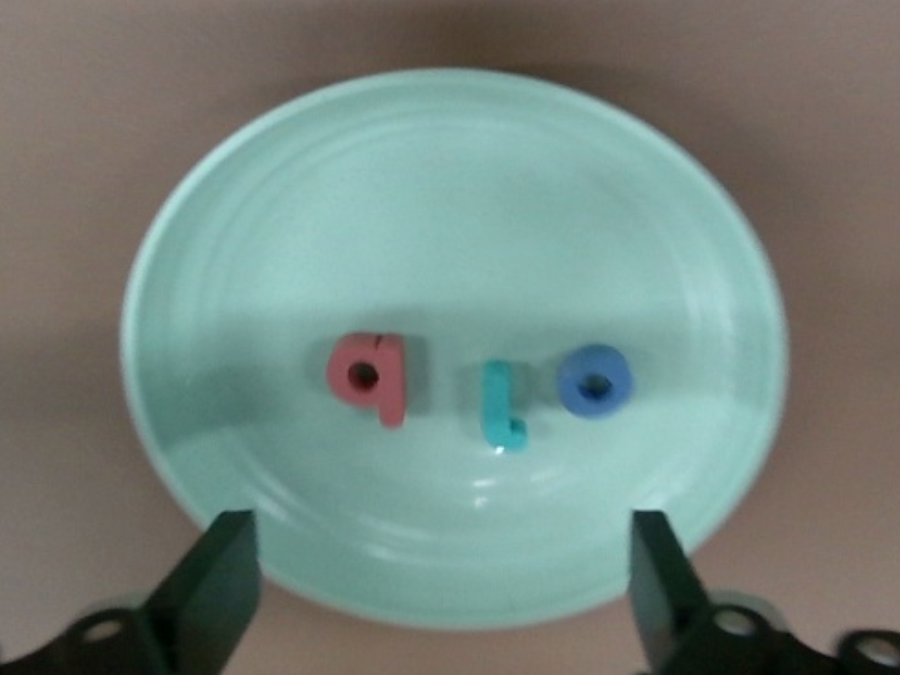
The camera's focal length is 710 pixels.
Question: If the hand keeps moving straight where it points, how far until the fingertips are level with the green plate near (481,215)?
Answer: ~5.5 cm

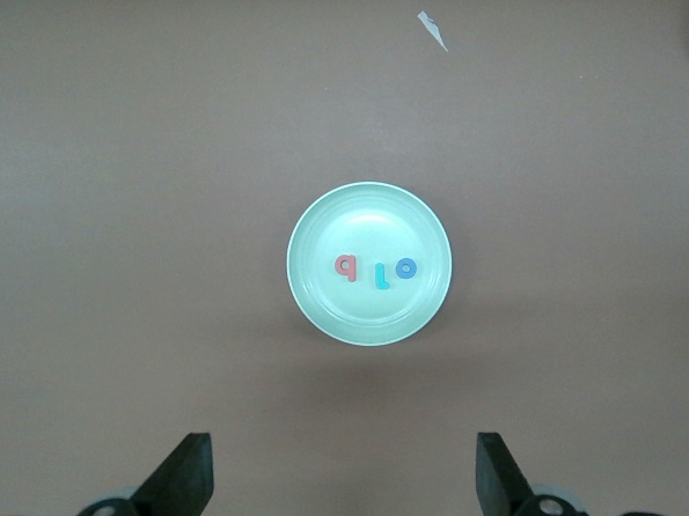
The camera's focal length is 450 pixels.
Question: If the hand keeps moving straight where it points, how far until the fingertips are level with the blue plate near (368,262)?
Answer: ~39.5 cm

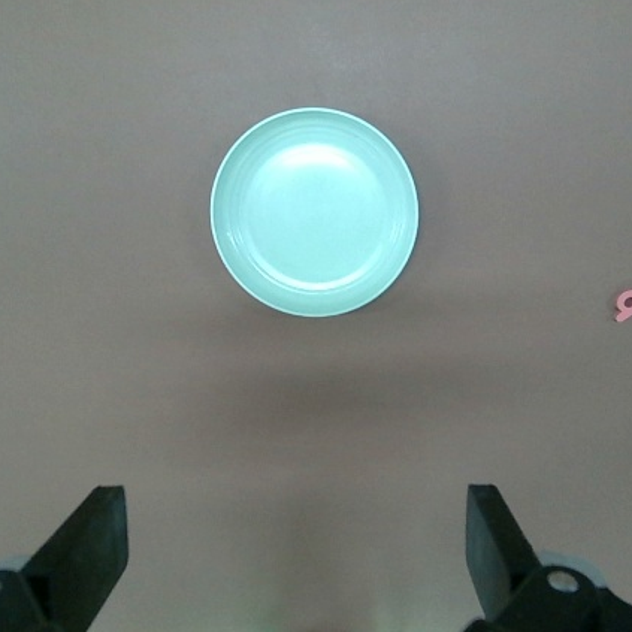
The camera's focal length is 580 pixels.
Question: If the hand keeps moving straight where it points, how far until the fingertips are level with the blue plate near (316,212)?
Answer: ~41.1 cm

